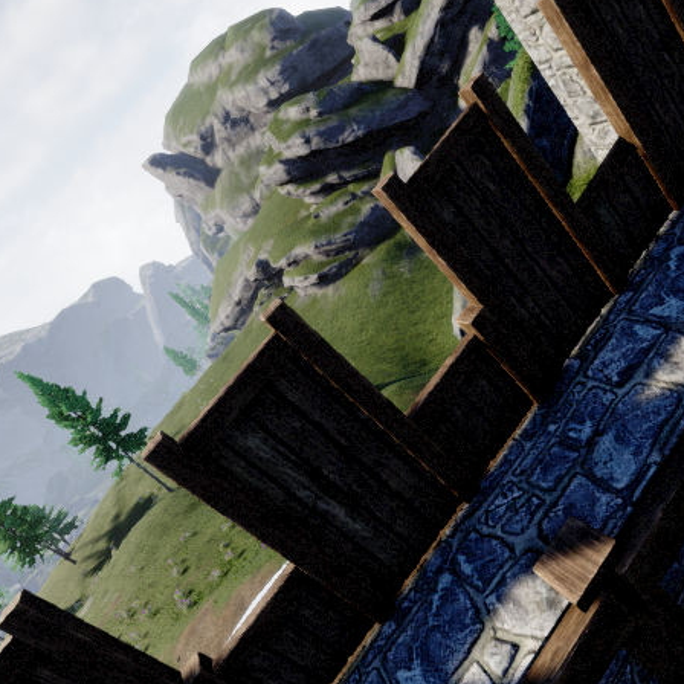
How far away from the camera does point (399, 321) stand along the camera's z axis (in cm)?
4102

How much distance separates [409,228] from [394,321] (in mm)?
38363

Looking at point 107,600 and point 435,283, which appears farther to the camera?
point 435,283

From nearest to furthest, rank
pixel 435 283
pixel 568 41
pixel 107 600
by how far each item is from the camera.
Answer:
pixel 568 41 < pixel 107 600 < pixel 435 283

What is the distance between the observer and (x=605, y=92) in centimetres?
362

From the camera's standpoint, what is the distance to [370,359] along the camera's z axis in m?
39.6

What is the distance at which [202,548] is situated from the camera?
30.5 metres

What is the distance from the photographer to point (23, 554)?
4638cm

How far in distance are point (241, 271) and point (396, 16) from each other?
114ft

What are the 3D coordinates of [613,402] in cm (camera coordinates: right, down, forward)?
(180, 39, 338)

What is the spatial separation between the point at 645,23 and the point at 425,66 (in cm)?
4618

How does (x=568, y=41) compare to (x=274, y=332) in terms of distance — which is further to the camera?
(x=568, y=41)

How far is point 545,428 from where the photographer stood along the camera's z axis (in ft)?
11.9

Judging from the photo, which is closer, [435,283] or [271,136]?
[435,283]

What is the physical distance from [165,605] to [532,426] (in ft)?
98.9

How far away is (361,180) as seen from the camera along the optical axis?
5031cm

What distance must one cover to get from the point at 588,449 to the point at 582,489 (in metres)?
0.28

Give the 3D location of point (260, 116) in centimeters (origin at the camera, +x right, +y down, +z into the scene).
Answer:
(-1255, -3453, 7179)

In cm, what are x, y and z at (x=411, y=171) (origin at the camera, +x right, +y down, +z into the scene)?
(614, -1534, 4296)

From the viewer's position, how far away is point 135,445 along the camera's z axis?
1534 inches

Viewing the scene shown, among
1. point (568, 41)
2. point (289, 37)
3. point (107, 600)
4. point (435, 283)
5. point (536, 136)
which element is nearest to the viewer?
point (568, 41)

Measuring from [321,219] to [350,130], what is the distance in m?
9.34

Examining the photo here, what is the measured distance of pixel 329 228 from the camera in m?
49.4
